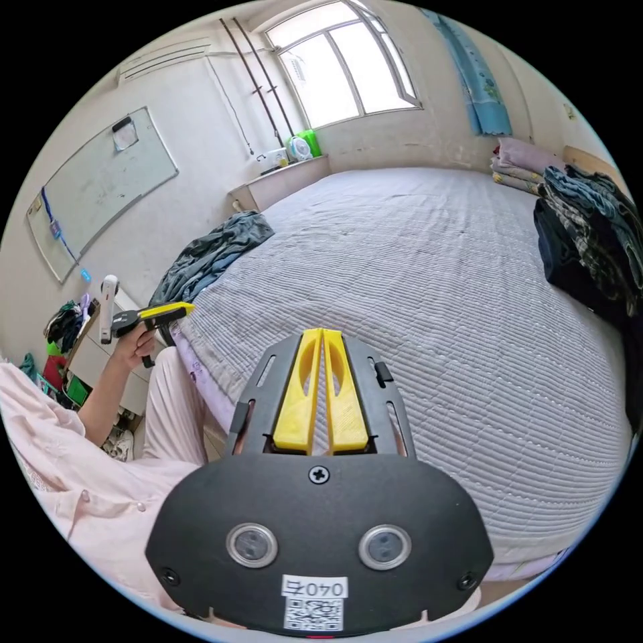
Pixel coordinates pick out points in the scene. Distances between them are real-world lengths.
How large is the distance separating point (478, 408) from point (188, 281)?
85.9 centimetres

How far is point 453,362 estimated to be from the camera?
20.4 cm

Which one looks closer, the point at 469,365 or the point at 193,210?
the point at 469,365

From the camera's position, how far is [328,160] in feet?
5.157

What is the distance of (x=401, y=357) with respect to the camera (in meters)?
0.234

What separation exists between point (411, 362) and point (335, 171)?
226.3cm

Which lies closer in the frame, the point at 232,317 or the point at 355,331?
the point at 355,331

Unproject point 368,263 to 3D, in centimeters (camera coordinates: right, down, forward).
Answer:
(10.0, -14.6, 39.8)

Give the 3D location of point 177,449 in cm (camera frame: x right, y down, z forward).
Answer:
(-34.5, 28.4, 30.7)

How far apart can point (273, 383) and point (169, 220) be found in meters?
1.745

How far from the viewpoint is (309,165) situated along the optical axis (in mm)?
1449

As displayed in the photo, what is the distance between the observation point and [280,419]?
0.066m

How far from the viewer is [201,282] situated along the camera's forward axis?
0.608m

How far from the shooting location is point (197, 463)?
31.0 cm

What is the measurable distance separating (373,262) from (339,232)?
24.3 cm

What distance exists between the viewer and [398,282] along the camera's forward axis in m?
0.325

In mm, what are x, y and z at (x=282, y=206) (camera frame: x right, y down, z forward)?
(-280, -823, 1094)

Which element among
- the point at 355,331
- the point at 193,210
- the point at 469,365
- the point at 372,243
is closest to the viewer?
the point at 469,365

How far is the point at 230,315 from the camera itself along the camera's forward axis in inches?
16.48

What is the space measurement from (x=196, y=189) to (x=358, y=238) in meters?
1.563

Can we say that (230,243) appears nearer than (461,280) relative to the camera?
No

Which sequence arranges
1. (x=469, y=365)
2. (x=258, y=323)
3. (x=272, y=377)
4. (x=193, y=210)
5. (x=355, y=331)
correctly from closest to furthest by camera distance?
(x=272, y=377)
(x=469, y=365)
(x=355, y=331)
(x=258, y=323)
(x=193, y=210)

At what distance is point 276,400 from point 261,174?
212.3cm
